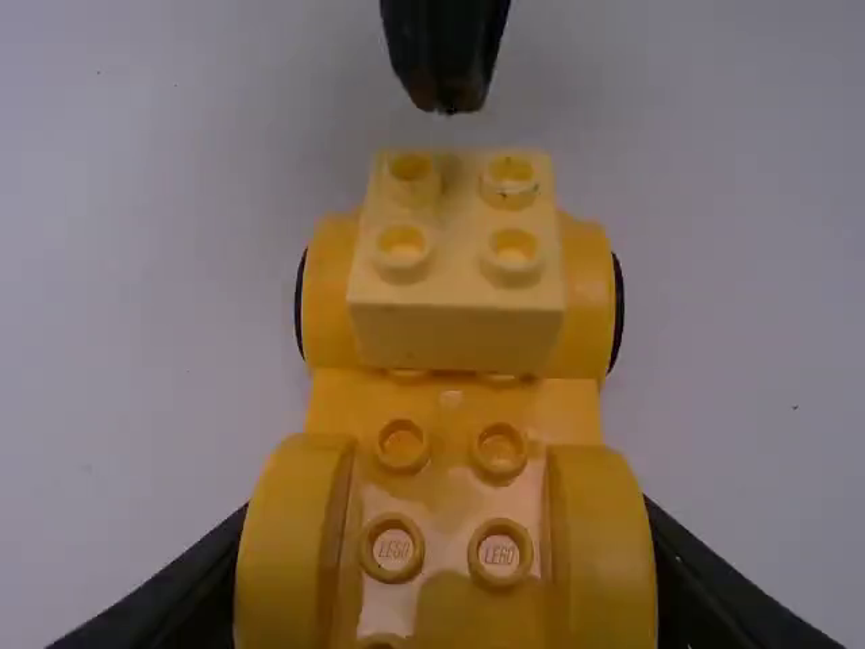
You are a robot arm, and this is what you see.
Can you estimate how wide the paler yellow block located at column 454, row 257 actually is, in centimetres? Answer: 3.4
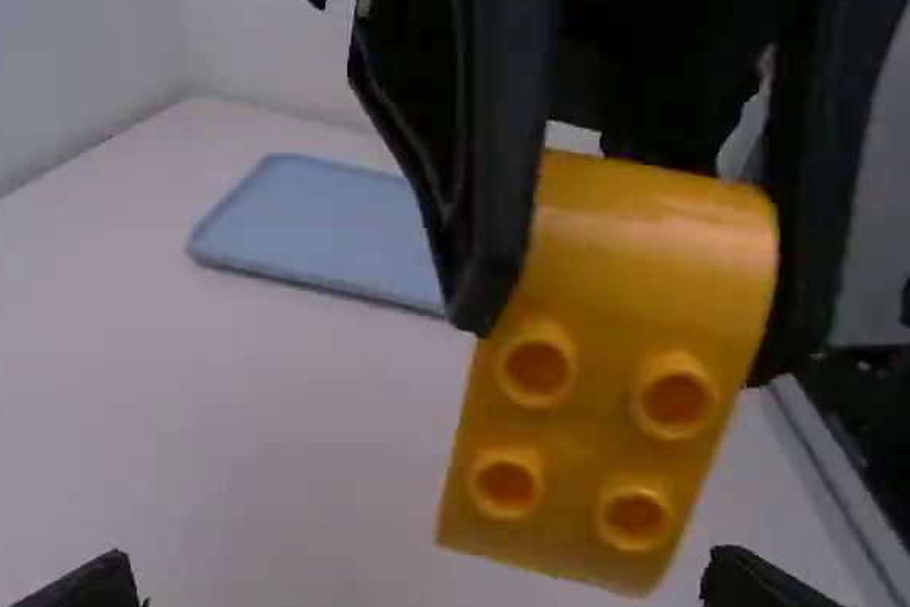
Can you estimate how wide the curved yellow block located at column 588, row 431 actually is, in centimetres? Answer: 2.9
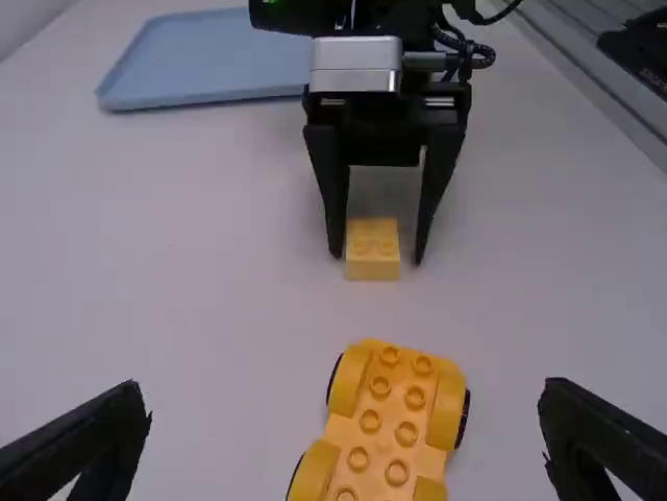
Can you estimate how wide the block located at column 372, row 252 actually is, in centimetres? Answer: 3.2
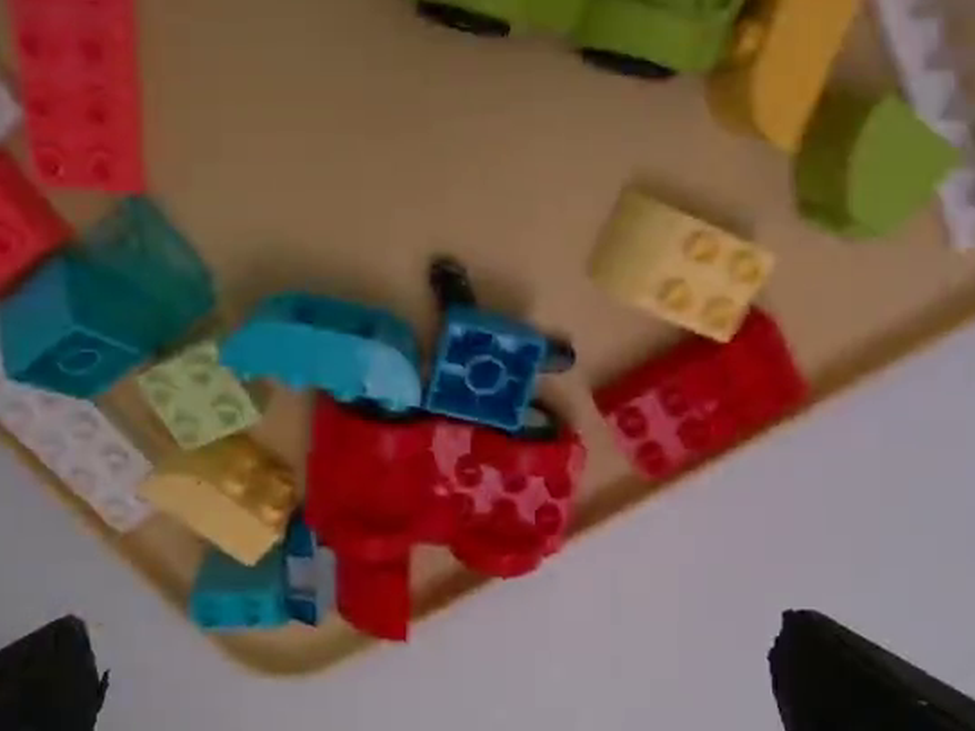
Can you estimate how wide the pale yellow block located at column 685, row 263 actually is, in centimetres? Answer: 3.3
